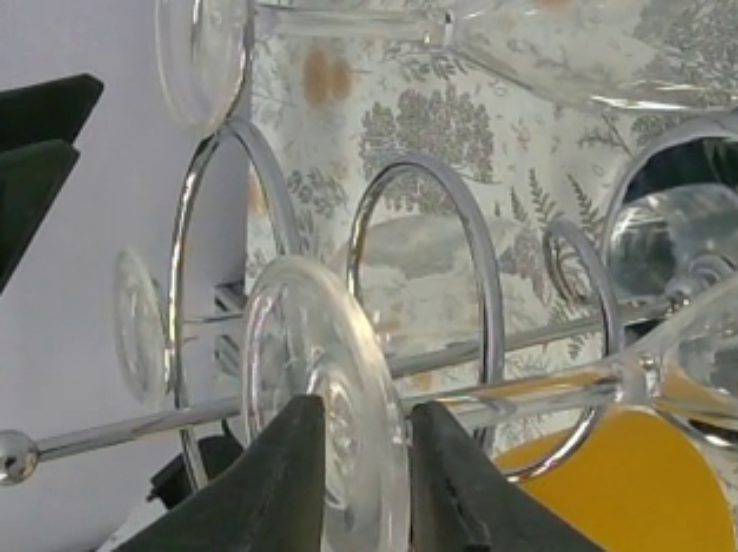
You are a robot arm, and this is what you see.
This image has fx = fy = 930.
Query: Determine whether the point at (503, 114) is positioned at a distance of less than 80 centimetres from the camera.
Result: Yes.
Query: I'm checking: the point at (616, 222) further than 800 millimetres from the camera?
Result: No.
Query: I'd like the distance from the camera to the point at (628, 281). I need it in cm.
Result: Around 43.5 centimetres.
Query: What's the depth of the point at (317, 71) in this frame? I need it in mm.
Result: Around 712 millimetres.
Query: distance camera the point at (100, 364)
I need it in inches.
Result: Around 36.5 inches.
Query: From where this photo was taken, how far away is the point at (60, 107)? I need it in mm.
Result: Around 500 millimetres.
